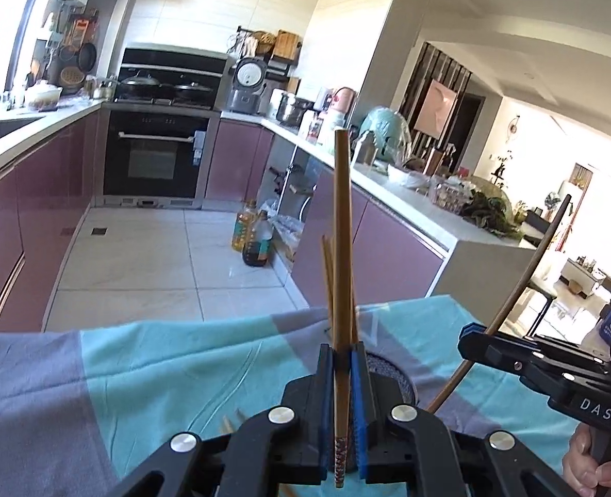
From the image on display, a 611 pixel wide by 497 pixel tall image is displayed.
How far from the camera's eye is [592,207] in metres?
3.432

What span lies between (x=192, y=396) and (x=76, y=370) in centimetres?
13.3

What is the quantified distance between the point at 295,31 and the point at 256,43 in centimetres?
42.8

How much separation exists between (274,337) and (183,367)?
127 mm

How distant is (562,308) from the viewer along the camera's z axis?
10.166 ft

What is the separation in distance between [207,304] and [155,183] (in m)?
1.229

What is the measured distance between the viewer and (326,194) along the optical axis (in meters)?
1.431

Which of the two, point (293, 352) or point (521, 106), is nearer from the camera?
point (293, 352)

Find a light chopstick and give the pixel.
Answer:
(343,269)

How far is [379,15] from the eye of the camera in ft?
5.124

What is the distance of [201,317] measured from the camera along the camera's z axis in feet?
4.692

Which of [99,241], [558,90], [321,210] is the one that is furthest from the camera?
[558,90]

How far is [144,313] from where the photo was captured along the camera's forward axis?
1336 millimetres

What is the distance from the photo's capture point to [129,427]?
0.227 metres

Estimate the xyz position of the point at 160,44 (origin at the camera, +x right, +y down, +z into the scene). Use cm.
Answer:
(-123.6, -168.1, 201.5)

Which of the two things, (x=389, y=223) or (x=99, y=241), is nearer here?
(x=389, y=223)

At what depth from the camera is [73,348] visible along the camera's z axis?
27.4cm

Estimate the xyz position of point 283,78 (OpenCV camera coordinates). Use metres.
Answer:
(-0.237, -1.561, 2.626)
